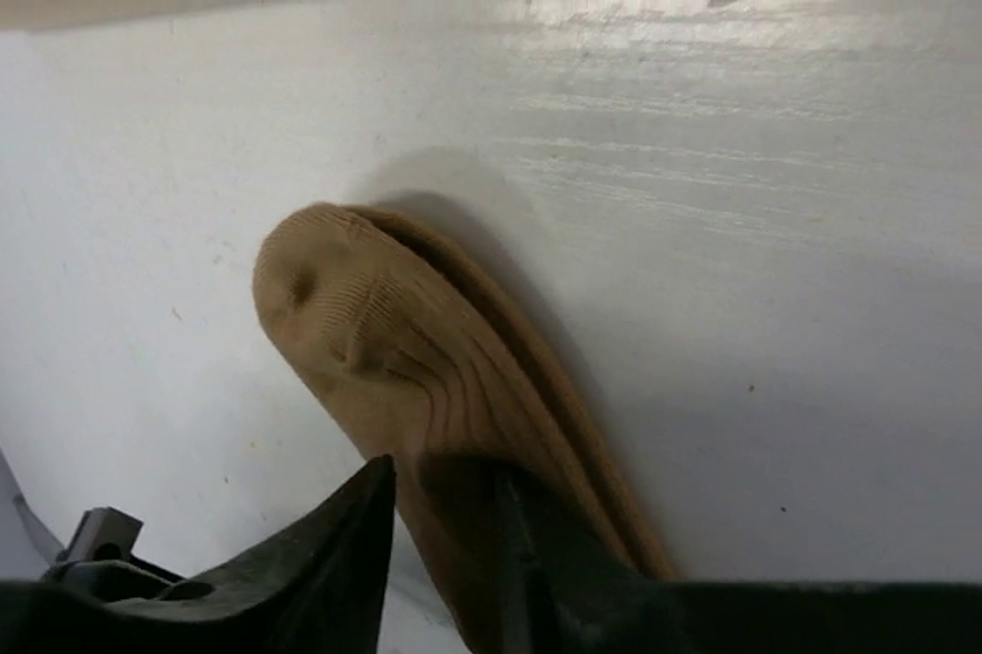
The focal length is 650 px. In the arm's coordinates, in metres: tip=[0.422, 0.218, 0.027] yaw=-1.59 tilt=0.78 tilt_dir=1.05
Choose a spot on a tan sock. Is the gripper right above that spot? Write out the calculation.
Tan sock: at (413, 348)
Going straight down, the gripper lands at: (442, 474)
Offset right in the picture: about -0.007 m
Offset up in the picture: about 0.031 m
Picture right, in the arm's axes = (cos(yaw), sin(yaw)) = (cos(-1.59), sin(-1.59)) = (-0.019, -1.000)
Picture up, in the arm's axes = (-sin(yaw), cos(yaw)) = (1.000, -0.019)
Move = offset right * picture right + offset up * picture up = -0.007 * (-0.019, -1.000) + 0.031 * (1.000, -0.019) = (0.031, 0.006) m
Goal = tip + move = (0.422, 0.218) + (0.031, 0.006) = (0.453, 0.224) m
Distance to move = sqrt(0.031^2 + 0.006^2) = 0.032 m
Lined up (within 0.02 m)? 0.032 >= 0.02, so no
